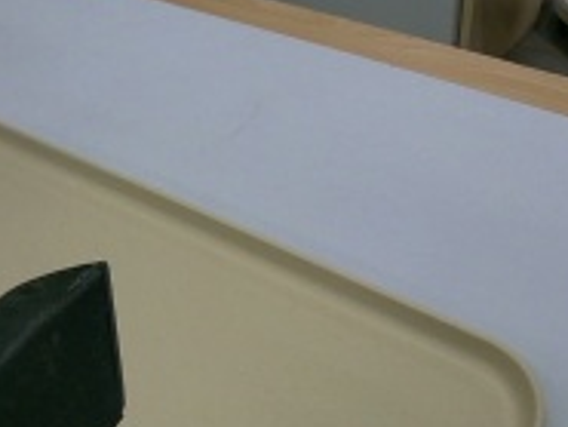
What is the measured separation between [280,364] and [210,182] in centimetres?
13.6

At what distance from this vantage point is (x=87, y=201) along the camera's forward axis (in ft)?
1.188

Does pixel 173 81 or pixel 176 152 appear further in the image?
pixel 173 81

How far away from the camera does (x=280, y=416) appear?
0.249 meters

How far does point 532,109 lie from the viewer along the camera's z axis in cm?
42.1

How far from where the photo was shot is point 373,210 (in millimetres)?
346

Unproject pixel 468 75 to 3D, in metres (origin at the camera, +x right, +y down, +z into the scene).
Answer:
(0.138, -0.103, 0.490)

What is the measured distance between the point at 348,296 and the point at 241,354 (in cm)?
5.2

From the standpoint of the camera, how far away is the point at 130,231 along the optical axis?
0.340 meters

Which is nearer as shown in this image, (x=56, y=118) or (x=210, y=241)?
(x=210, y=241)

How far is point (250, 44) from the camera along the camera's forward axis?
511mm

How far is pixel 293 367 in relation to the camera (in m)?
0.266

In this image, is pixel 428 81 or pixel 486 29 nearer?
pixel 428 81

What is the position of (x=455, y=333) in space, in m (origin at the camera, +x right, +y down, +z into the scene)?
(0.070, 0.049, 0.263)

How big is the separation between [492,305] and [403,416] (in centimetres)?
7.3

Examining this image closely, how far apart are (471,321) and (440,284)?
25 mm

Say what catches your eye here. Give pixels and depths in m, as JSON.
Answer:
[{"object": "tray", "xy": [185, 336], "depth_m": 0.284}]

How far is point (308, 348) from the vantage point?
273 millimetres
